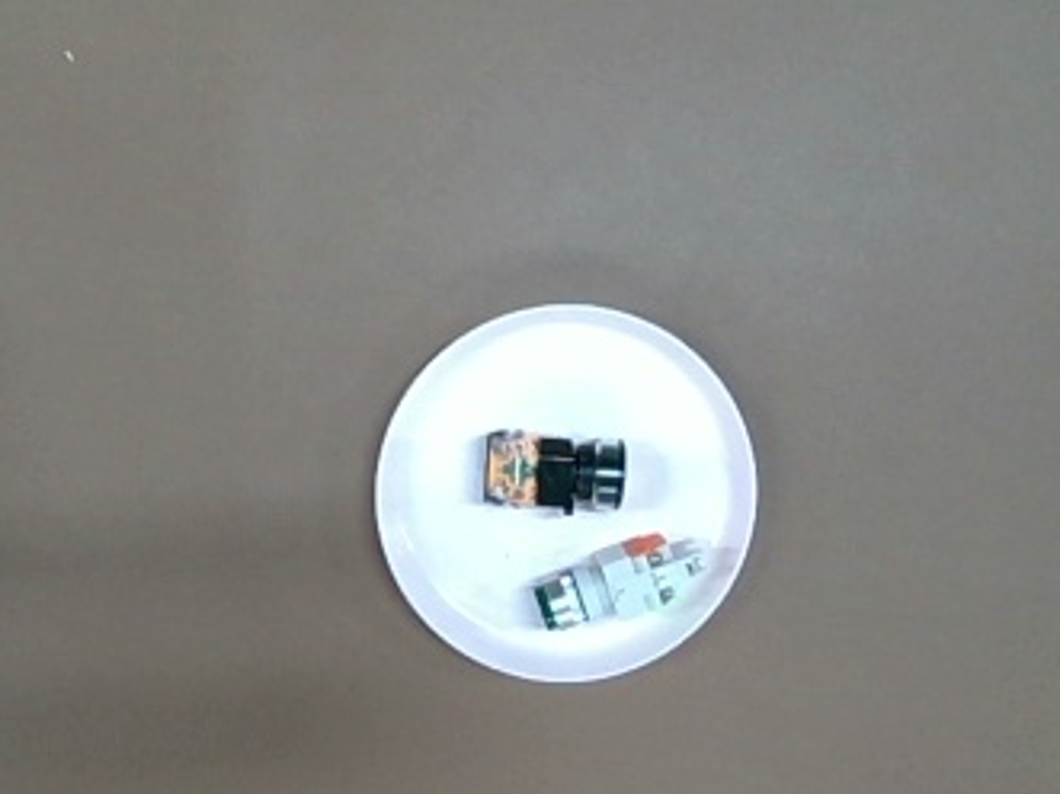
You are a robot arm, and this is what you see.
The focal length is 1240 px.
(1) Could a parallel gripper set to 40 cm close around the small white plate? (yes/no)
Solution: yes
